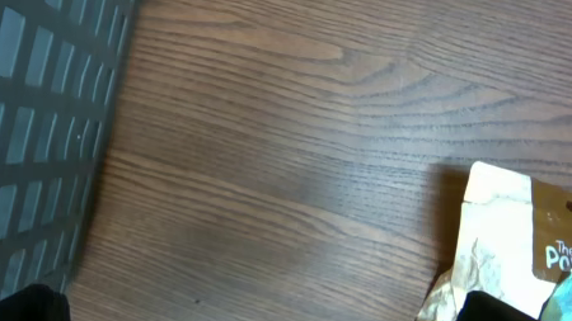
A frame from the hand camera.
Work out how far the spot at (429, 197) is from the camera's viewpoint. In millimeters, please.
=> Roughly 315 mm.
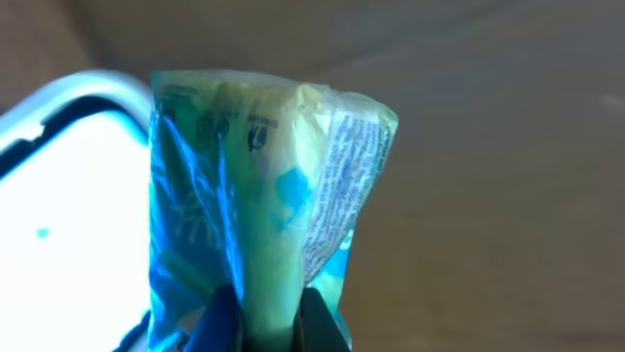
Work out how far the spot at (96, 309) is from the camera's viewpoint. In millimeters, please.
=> Roughly 137 mm.
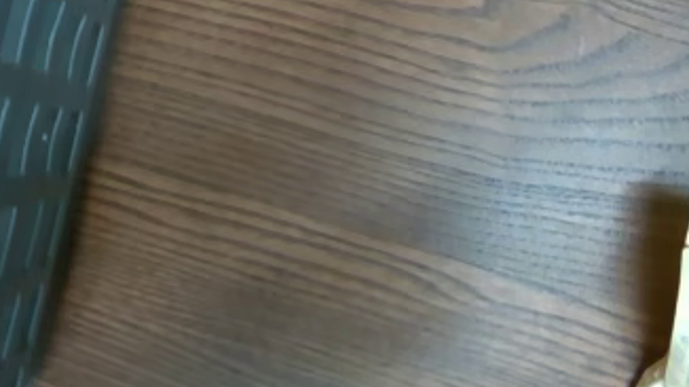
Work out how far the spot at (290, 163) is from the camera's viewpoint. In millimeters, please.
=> Roughly 317 mm.
